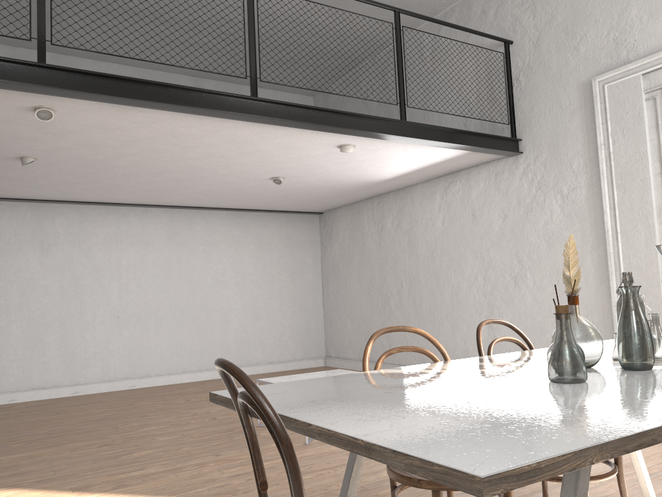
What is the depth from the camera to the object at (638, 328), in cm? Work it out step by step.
Opposite edges: (630, 285), (638, 370)
True size across the view ≈ 26.3 cm
Size in pixels = √((638 - 630)² + (370 - 285)²) = 85 px
Focal length ≈ 570 px
Distance from the camera = focal length × true size / size in pixels = 570 × 26.3 / 85 = 176.4 cm
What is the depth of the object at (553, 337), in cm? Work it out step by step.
Opposite edges: (554, 284), (583, 354)
True size across the view ≈ 22.8 cm
Size in pixels = √((583 - 554)² + (354 - 284)²) = 76 px
Distance from the camera = focal length × true size / size in pixels = 570 × 22.8 / 76 = 171.0 cm
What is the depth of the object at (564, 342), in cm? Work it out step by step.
Opposite edges: (566, 304), (566, 383)
True size across the view ≈ 21.9 cm
Size in pixels = 383 - 304 = 79 px
Distance from the camera = focal length × true size / size in pixels = 570 × 21.9 / 79 = 158.0 cm
